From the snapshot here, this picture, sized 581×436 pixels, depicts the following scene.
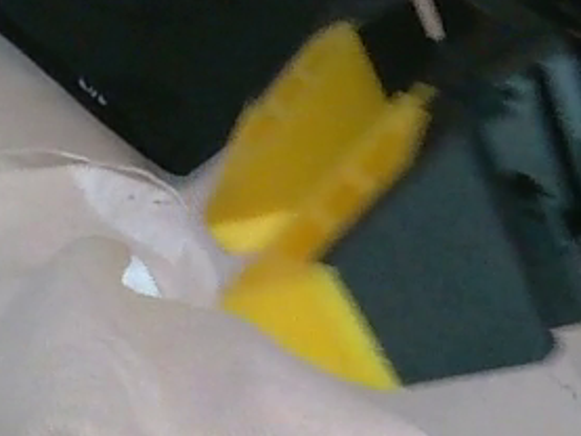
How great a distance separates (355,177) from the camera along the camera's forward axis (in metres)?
0.160

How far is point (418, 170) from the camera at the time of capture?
14.7 cm

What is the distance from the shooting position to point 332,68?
0.206m

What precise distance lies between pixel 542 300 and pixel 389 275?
0.111 ft

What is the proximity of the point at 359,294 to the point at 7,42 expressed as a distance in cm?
43.1

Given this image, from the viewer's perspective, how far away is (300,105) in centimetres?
20.8

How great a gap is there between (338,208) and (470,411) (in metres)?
0.329

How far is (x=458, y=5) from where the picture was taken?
0.588ft

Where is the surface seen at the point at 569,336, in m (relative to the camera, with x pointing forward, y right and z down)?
(0.538, 0.184, 0.079)

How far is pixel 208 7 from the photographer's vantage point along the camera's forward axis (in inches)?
21.56

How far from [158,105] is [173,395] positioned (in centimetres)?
41.9

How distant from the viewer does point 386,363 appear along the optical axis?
0.530 ft

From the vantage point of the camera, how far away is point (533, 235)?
0.156 metres

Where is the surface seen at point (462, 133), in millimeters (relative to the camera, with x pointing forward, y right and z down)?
(144, 30, -14)

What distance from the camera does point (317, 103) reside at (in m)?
0.208

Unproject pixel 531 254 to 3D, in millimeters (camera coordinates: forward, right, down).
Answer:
(158, 46, 7)
